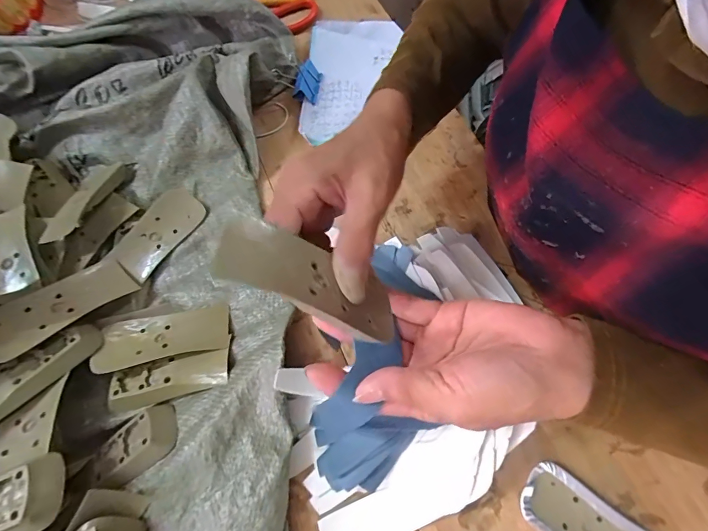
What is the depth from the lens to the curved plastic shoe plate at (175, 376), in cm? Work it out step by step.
Edge pixels: (108, 396), (229, 363)
True size across the view ≈ 10.5 cm
Size in pixels = √((229 - 108)² + (396 - 363)²) = 125 px
Focal length ≈ 380 px
Depth = focal length · true size / size in pixels = 380 · 10.5 / 125 = 31.9 cm
